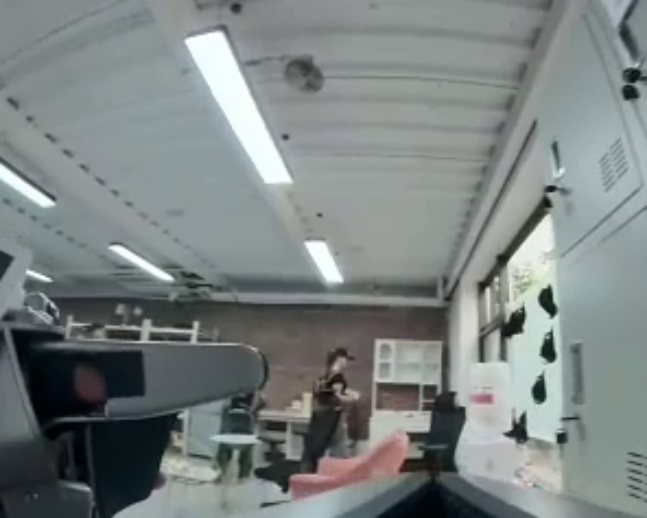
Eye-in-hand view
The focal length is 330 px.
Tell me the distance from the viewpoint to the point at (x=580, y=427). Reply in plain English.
0.38 m or so.

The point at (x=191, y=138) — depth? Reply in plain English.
2.68 m.

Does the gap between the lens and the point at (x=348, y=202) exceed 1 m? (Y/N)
Y.

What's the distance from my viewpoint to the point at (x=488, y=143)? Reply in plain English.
Looks like 2.19 m.

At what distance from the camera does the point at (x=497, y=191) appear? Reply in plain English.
The depth is 2.35 m.

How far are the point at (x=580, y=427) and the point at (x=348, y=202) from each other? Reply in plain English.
3.01 m or so.

